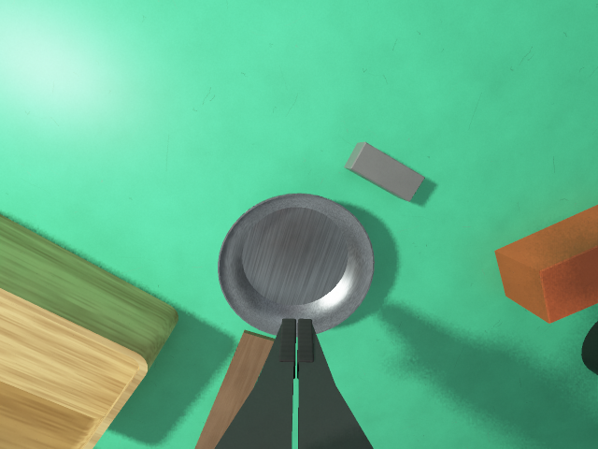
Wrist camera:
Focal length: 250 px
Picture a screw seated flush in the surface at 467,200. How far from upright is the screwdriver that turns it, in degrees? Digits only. 0
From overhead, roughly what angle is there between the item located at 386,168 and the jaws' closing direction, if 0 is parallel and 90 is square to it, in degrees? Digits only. 27
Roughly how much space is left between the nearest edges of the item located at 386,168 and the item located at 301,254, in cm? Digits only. 2.5
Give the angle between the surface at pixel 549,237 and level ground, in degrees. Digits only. 90
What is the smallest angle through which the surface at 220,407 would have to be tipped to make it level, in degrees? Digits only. 0
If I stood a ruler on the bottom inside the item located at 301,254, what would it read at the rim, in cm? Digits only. 2.2
